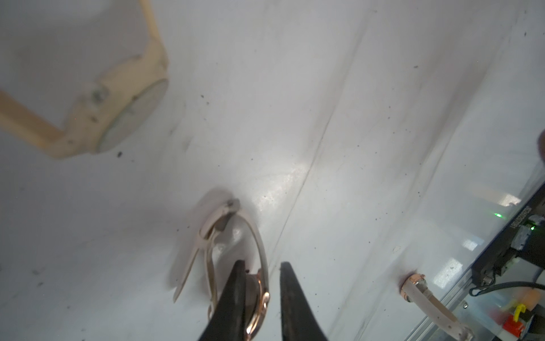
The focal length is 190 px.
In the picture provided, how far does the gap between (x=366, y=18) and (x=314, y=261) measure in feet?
0.46

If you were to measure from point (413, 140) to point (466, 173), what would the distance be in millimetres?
103

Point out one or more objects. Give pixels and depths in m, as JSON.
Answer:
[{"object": "marble table", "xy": [354, 148], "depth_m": 0.118}]

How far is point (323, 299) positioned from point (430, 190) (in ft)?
0.42

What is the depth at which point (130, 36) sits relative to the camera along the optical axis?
6.4 cm

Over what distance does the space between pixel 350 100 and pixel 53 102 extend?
12.4cm

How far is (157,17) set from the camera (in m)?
0.07

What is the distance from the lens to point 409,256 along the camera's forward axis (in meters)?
0.19

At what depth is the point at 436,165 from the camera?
0.529ft

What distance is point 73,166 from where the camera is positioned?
0.226 ft

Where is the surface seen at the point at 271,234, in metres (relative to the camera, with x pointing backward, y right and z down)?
(-0.115, 0.001, 0.038)

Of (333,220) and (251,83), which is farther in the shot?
(333,220)

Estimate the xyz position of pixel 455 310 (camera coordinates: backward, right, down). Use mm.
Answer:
(-304, 296, 215)

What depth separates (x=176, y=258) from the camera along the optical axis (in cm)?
9.6

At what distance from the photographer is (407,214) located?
0.546 feet

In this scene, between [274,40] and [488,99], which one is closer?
[274,40]

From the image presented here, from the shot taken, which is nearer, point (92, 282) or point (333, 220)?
point (92, 282)

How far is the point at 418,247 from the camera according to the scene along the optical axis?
194mm
